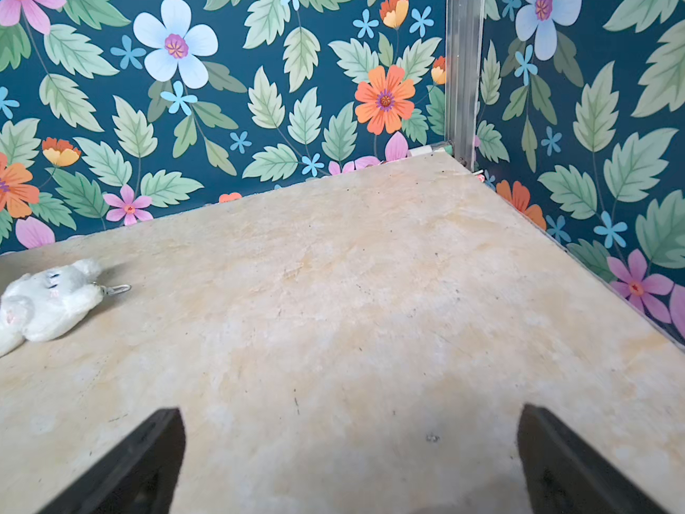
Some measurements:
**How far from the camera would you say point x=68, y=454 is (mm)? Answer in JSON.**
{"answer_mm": 238}

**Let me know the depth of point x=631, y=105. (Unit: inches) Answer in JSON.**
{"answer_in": 11.4}

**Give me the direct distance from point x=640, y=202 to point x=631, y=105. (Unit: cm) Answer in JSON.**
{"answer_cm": 7.6}

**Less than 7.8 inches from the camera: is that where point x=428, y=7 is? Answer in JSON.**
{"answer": false}

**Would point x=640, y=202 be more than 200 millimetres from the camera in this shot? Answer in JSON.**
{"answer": true}

